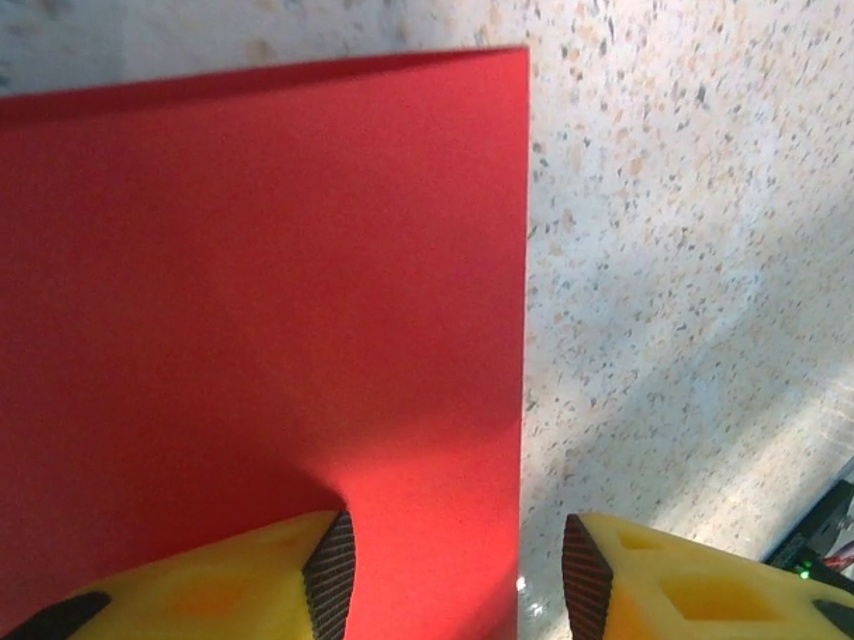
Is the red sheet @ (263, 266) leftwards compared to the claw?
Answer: Yes.
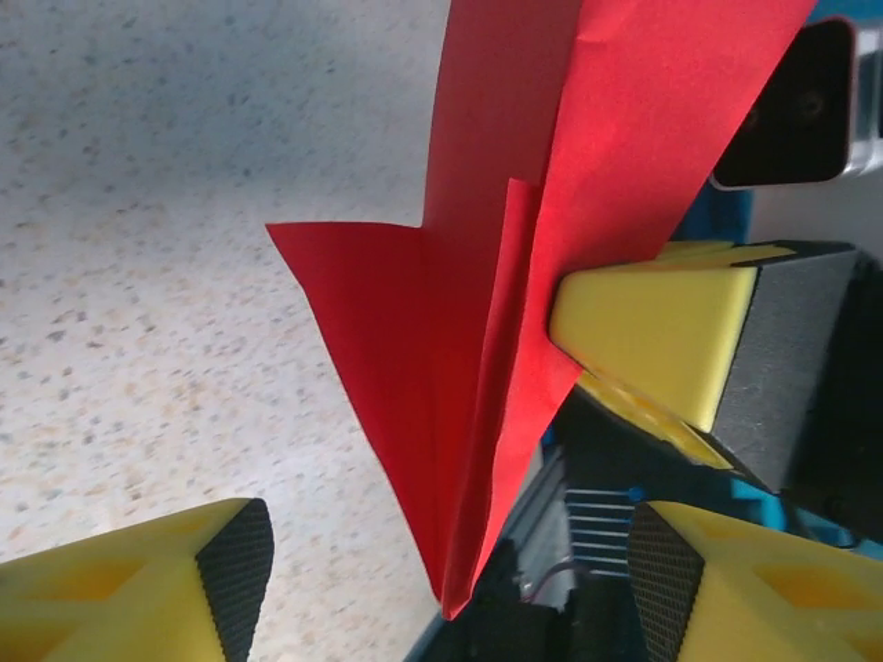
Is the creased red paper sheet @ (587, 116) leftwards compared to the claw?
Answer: No.
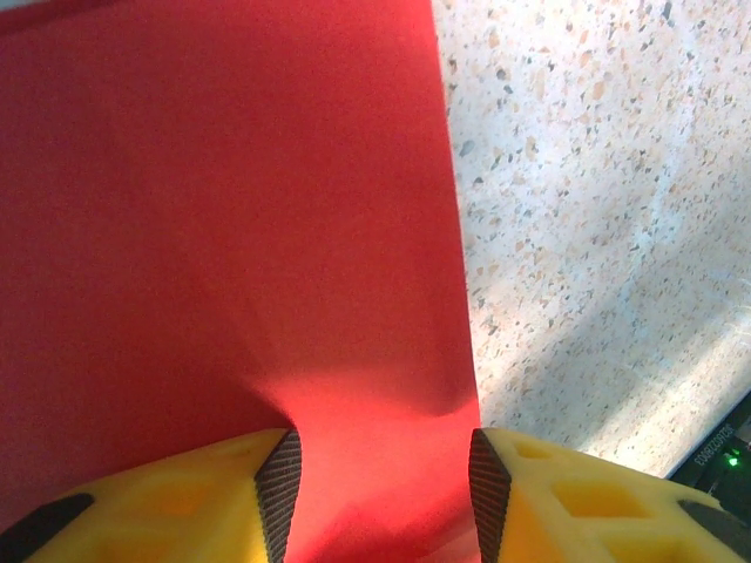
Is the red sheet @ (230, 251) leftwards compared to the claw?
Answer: Yes.
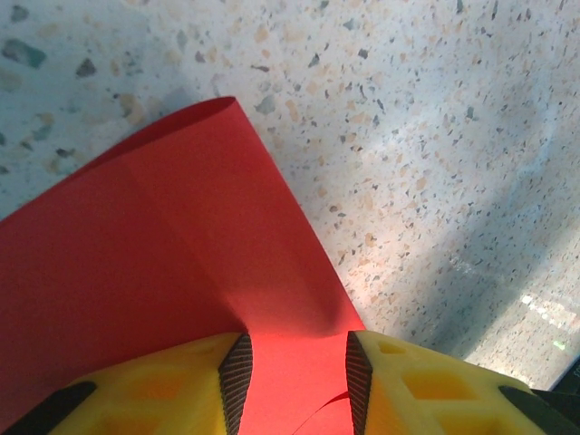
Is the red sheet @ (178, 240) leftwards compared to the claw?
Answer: Yes.
